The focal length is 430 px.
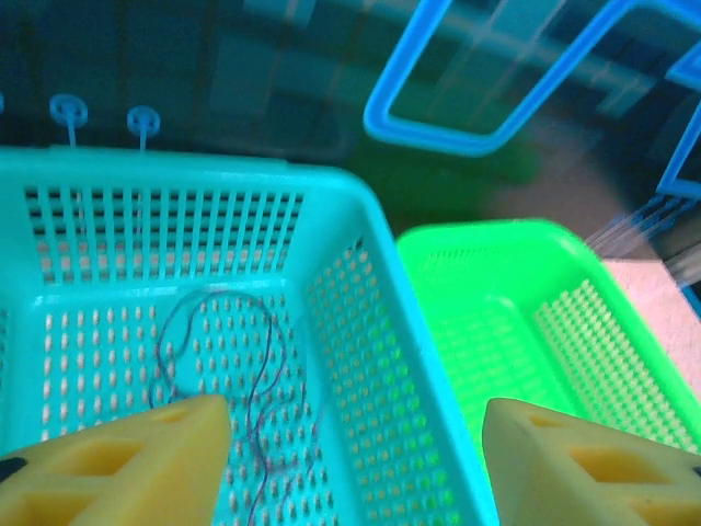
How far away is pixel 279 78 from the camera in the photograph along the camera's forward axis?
0.24 metres

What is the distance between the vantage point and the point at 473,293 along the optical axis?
17.31 inches

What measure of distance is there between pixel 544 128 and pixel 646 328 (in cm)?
20.9

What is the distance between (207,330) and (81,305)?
0.279ft

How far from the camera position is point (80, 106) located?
22.9 centimetres

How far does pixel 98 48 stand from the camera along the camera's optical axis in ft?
0.68

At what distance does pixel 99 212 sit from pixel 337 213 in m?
0.15

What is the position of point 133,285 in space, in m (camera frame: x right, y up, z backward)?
(-0.156, -0.017, -0.305)

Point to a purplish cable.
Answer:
(257, 378)

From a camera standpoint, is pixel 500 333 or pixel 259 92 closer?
pixel 259 92

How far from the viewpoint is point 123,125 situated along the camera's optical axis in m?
0.24

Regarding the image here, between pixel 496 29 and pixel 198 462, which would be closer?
pixel 198 462

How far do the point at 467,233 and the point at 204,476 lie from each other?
31.7cm

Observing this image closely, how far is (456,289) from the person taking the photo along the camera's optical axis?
0.42 m

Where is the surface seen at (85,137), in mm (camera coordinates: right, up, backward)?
(-154, 72, -245)

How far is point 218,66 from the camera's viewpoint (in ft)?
0.75

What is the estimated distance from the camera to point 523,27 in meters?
0.25

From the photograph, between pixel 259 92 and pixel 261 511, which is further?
pixel 261 511
